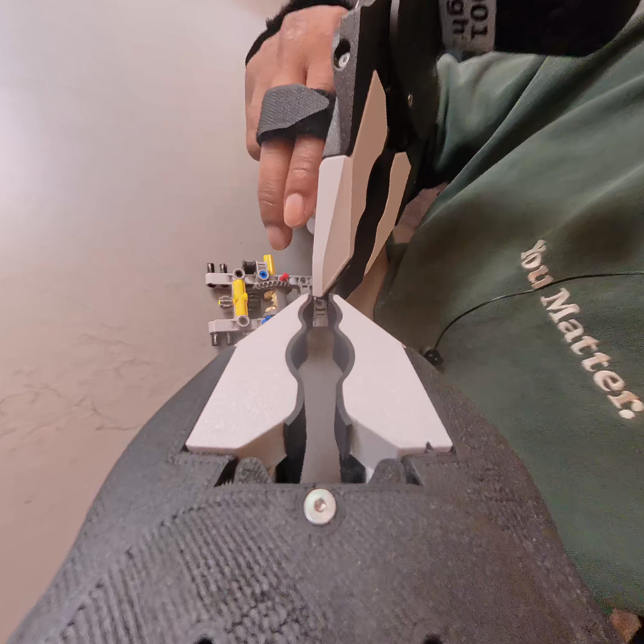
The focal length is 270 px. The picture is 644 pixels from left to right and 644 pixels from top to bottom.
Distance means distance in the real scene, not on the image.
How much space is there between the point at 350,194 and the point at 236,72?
0.849 feet

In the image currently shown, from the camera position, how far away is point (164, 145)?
20.0 centimetres

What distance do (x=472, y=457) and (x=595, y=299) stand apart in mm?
193

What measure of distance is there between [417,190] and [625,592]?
0.410m

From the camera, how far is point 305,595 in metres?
0.040

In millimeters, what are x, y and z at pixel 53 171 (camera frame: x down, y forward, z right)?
(-86, 154, -153)

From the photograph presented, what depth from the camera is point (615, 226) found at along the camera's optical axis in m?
0.178

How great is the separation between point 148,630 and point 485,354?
0.237m

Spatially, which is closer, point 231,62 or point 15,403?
point 15,403

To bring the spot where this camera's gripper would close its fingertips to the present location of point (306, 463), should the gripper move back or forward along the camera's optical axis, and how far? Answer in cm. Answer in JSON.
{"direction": "forward", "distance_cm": 3.2}

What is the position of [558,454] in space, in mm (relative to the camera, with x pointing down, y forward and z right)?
(86, 175, 153)

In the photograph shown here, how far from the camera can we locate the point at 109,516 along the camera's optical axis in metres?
0.052

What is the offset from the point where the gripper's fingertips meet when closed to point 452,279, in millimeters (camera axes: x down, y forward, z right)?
(-23, 88, 116)

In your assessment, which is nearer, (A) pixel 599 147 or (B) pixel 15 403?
(B) pixel 15 403

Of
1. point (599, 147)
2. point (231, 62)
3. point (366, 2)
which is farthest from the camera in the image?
point (231, 62)

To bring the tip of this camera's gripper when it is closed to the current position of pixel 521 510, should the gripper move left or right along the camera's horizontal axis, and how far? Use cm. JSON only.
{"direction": "right", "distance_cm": 3.9}

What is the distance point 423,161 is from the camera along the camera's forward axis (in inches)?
13.74

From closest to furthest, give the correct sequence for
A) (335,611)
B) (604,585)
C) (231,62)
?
(335,611)
(604,585)
(231,62)

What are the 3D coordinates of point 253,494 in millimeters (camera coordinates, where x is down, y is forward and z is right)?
(33, 52, -13)

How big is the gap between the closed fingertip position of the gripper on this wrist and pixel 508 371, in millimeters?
158

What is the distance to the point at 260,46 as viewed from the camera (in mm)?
156

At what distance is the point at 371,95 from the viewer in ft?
0.395

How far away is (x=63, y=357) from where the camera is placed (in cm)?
13.2

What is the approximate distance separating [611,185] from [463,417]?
0.233 metres

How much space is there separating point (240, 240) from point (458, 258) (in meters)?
0.190

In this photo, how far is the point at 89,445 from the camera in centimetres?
12.7

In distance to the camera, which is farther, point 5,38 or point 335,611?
point 5,38
